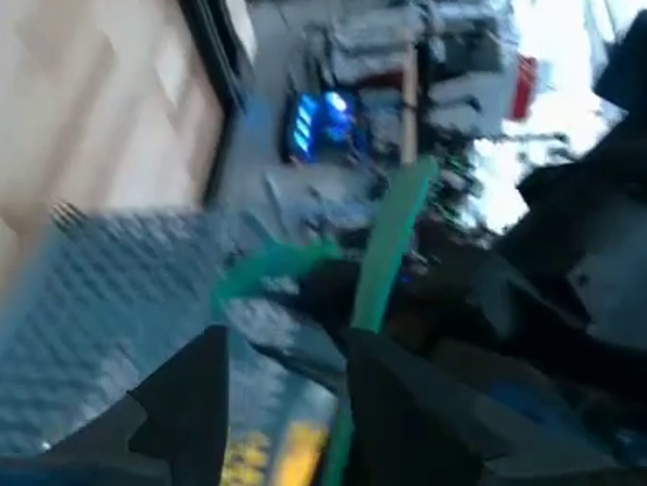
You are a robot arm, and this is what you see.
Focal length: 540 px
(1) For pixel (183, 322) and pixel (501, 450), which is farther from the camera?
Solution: pixel (183, 322)
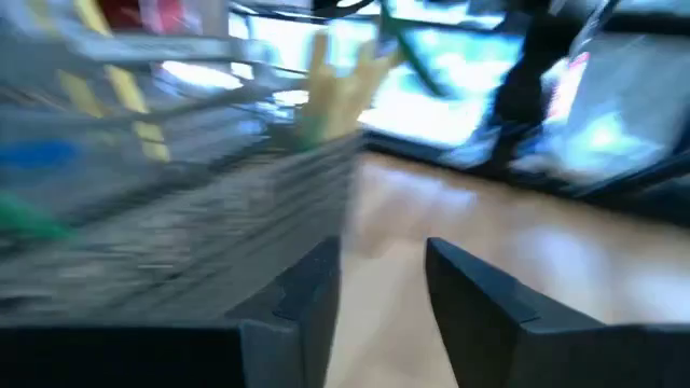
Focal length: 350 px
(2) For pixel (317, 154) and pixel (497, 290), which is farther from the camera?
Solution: pixel (317, 154)
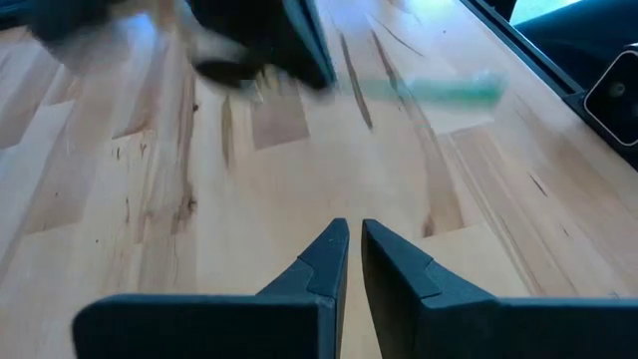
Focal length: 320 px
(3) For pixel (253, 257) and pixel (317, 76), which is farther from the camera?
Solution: pixel (253, 257)
